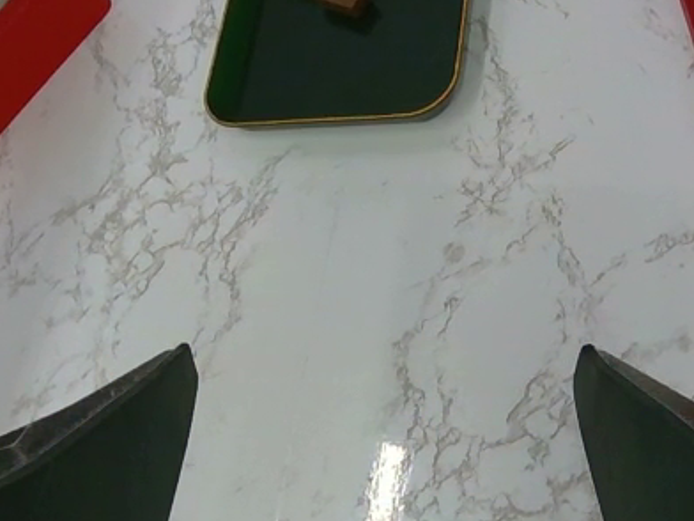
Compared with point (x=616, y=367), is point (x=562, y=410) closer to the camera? no
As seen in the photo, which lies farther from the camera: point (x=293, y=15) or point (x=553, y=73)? point (x=293, y=15)
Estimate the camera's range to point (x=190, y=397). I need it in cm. 15.0 centimetres
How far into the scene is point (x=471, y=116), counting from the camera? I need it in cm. 43.0 centimetres
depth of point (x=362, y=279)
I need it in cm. 42.2 centimetres
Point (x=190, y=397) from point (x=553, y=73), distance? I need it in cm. 34.3 centimetres
